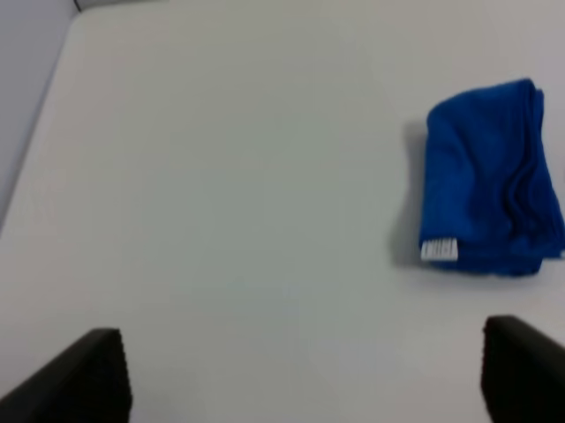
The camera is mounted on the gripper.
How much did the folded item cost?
The photo doesn't show what it cost.
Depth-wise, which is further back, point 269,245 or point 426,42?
point 426,42
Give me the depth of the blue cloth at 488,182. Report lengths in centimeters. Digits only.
38.9
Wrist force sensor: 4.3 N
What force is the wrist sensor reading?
4.3 N
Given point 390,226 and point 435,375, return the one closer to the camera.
point 435,375
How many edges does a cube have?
A cube has 12 edges.
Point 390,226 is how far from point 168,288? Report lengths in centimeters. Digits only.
18.4
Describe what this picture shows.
A folded piece of fabric lies on a pale, plain surface, with two dark, blurry gripper tips at the bottom corners.
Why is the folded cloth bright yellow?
It isn't yellow; it's blue.
